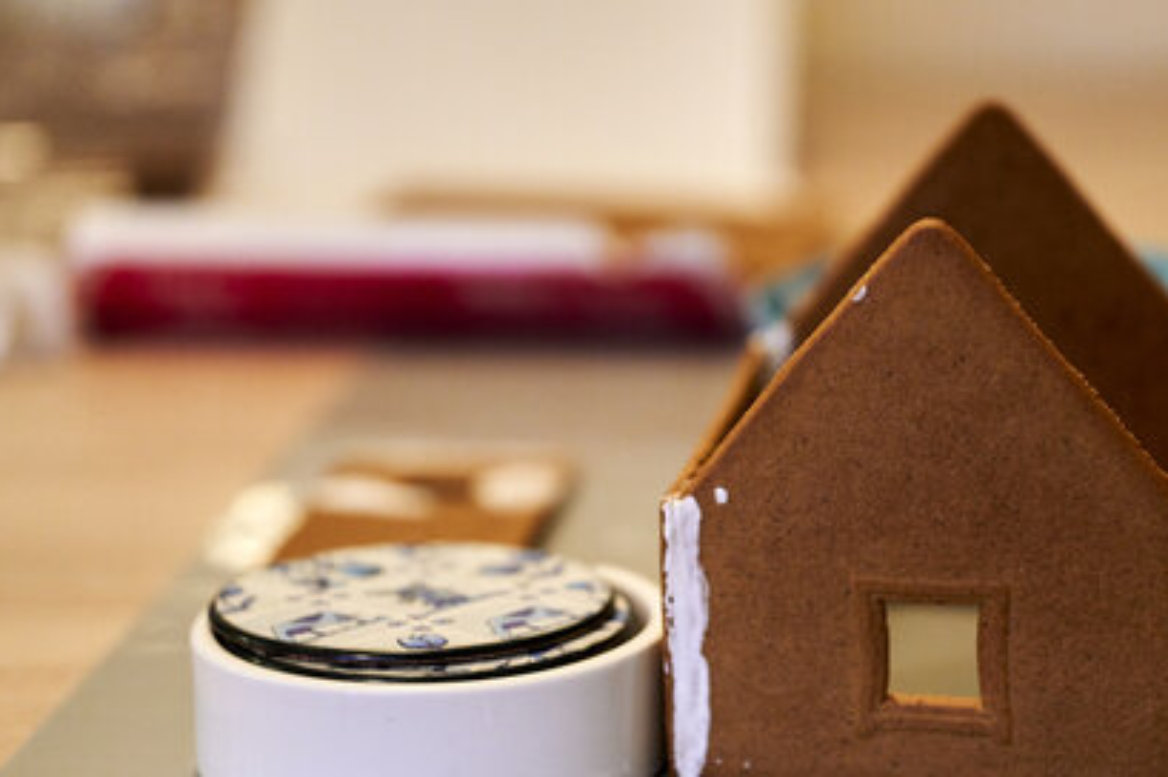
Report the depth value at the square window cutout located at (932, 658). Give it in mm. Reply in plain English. Relative to the camera, the square window cutout located at (932, 658) sits at a depth of 791 millimeters.
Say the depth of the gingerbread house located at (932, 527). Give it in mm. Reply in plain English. The camera is separated from the gingerbread house located at (932, 527) by 684 millimeters.
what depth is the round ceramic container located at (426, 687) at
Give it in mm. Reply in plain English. Looking through the camera, the round ceramic container located at (426, 687) is about 669 millimeters away.
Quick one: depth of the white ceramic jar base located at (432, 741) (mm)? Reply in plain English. The camera sees the white ceramic jar base located at (432, 741) at a depth of 672 millimeters.
